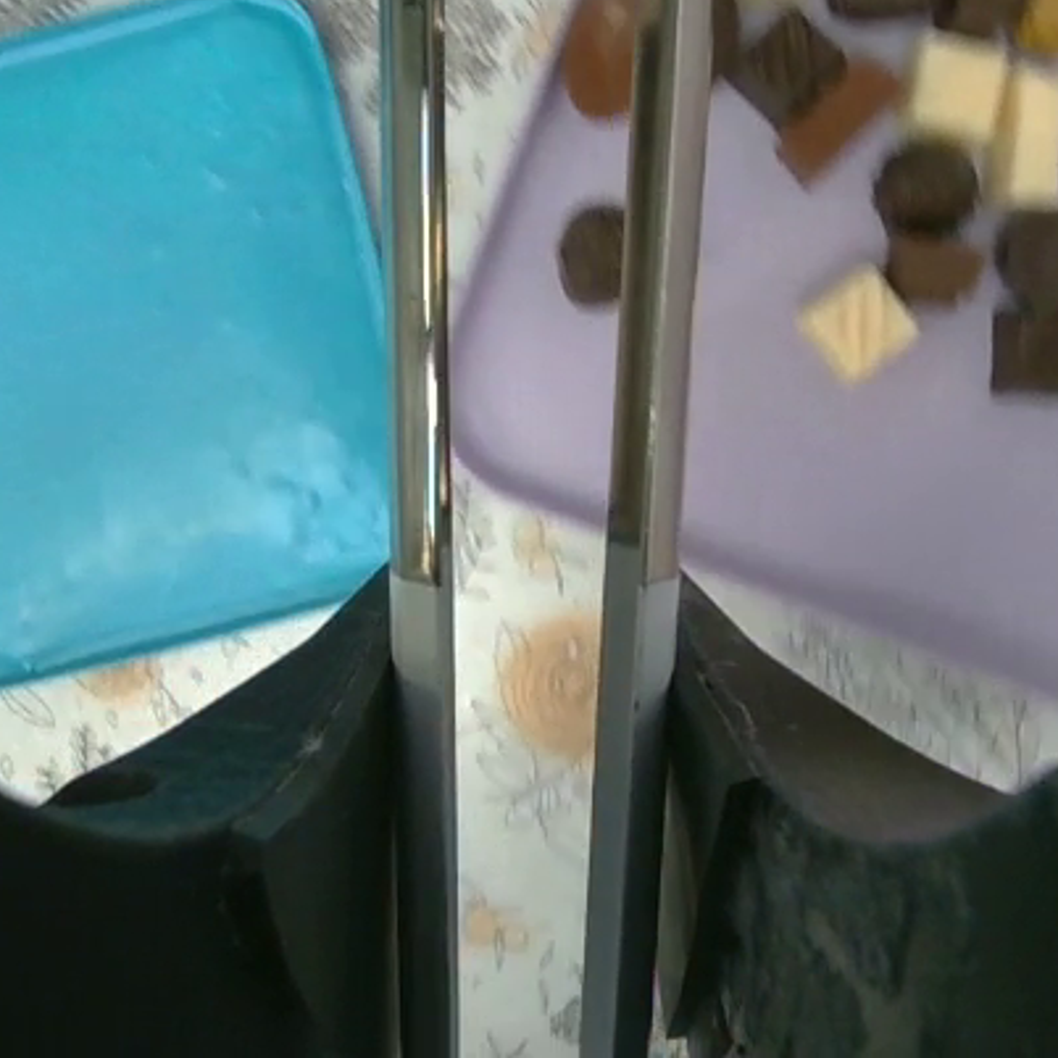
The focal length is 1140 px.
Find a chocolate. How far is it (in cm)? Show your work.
Pixel: (927, 177)
Edge pixels: (875, 188), (977, 188)
Span in pixels = 977 − 875 = 102 px
Actual span ≈ 2.7 cm
Depth = focal length × actual span ÷ span in pixels = 1140 × 2.7 ÷ 102 = 30.2 cm
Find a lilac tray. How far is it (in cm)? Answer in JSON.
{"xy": [959, 517], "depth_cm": 32.9}
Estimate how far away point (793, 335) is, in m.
0.331
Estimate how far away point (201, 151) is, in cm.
33.7
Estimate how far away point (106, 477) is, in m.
0.340
